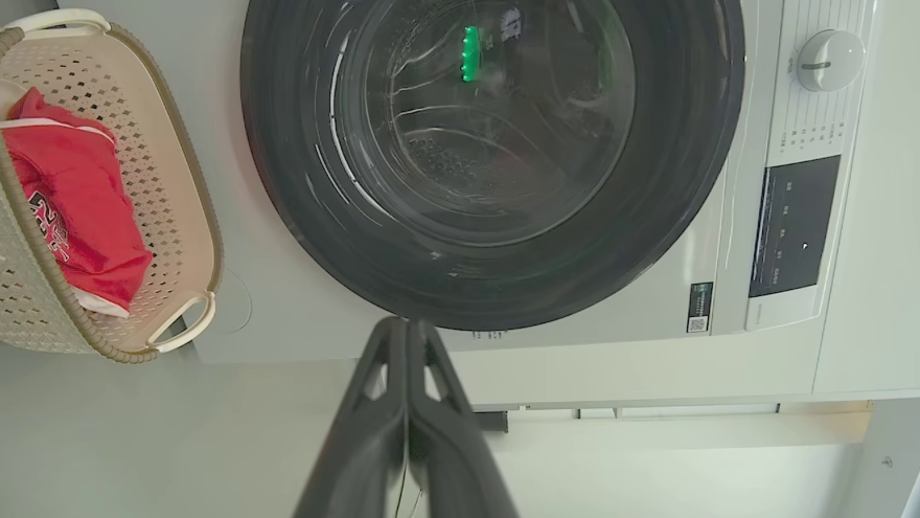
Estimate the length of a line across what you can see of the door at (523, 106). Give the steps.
Real size ≈ 43.5 cm
Edges: (242, 106), (738, 106)
Apparent size = 738 - 242 = 496 px
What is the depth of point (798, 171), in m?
0.502
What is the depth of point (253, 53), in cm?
43.8
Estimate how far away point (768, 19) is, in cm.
43.9
